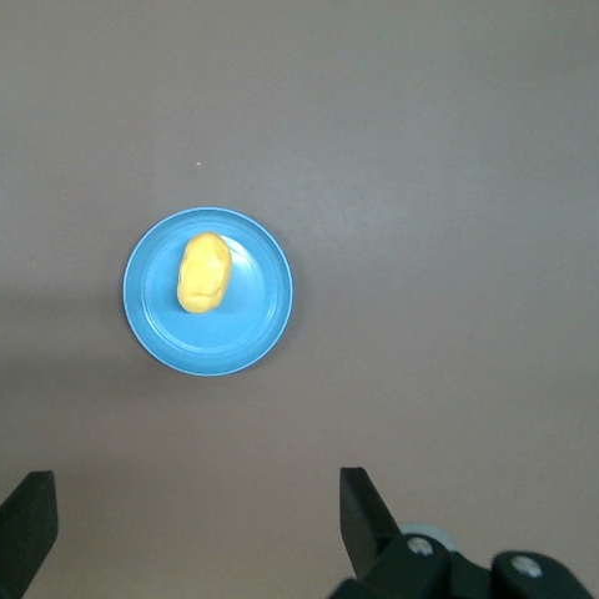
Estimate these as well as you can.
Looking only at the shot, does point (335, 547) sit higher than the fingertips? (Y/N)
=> N.
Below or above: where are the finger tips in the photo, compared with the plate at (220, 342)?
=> Below.
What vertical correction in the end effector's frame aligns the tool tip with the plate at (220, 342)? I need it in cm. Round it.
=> 4 cm down.
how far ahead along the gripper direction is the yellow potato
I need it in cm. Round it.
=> Roughly 37 cm.
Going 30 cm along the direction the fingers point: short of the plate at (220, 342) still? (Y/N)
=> Y.
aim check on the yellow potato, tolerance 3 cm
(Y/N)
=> N.
